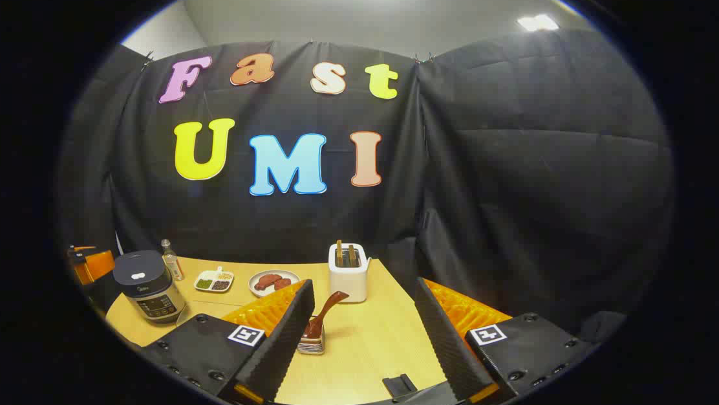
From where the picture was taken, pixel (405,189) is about 1087 millimetres away.
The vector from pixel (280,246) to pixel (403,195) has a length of 696 millimetres.
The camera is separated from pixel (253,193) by 847 millimetres.
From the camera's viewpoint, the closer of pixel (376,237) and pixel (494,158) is pixel (494,158).
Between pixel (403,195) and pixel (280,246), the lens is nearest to pixel (280,246).
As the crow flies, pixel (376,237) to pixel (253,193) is 670 millimetres.
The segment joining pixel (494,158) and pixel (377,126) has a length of 618 millimetres.
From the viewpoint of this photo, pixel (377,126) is 1022 millimetres away.
